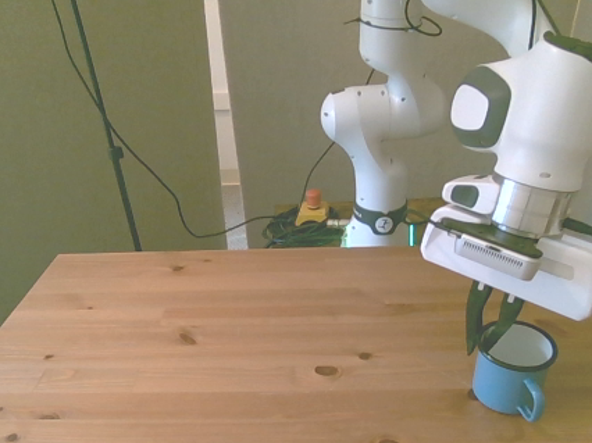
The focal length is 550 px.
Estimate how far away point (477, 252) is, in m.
0.608
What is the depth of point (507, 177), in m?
0.543
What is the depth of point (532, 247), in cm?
57.0
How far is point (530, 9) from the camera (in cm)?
65.8
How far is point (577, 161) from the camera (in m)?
0.520
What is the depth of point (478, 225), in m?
0.594
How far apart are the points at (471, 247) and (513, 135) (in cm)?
13.0
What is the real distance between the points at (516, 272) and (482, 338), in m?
0.094
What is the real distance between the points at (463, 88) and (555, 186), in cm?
15.2
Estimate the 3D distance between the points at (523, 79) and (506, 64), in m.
0.044
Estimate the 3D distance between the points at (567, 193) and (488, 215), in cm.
7.6
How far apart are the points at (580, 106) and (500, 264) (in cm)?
17.6
